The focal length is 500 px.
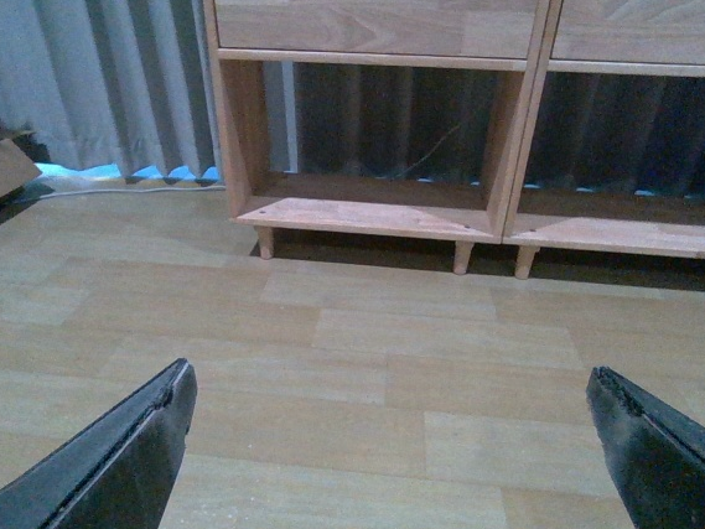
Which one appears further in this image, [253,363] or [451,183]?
[451,183]

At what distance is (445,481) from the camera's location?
26.79 inches

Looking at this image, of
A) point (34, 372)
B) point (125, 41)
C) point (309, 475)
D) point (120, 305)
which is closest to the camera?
point (309, 475)

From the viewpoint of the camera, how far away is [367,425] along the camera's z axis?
30.12 inches

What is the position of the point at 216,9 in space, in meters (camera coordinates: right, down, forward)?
(-0.244, -0.457, 0.890)

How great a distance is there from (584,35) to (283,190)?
0.747 meters

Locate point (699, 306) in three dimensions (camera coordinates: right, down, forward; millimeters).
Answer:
(754, 92, 1071)

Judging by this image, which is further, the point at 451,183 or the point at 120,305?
the point at 451,183

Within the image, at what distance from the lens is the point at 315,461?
0.702 metres

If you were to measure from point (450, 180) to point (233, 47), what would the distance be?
72.2 centimetres

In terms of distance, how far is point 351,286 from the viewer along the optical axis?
3.592 feet

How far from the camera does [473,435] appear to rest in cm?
75.4

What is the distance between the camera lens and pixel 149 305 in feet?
3.325

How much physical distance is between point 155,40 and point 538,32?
99.0cm

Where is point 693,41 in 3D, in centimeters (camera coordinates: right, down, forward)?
(56.2, -36.8, 82.6)

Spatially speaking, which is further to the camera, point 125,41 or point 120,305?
point 125,41

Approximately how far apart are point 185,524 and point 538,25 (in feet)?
3.052

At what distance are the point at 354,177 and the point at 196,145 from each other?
49.9cm

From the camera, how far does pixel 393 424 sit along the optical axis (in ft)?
2.523

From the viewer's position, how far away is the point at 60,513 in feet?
0.202

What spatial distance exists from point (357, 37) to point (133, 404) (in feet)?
2.990

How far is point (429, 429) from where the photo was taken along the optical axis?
0.761 meters

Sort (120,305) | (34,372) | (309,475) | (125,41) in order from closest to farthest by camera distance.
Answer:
1. (309,475)
2. (34,372)
3. (120,305)
4. (125,41)
